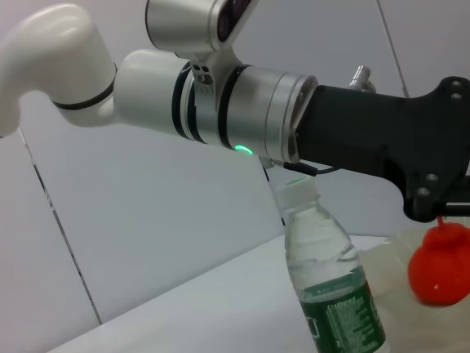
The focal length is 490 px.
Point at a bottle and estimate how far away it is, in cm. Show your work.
Location: (325, 269)
Endpoints: (297, 295), (364, 273)
Span in pixels = √((364 − 297)² + (295 − 273)²) = 71 px
Physical span ≈ 5.8 cm
Distance = focal length × physical span ÷ span in pixels = 490 × 5.8 ÷ 71 = 40.0 cm
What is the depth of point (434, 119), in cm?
31.7
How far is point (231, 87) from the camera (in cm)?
35.2
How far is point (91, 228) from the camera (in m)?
0.866
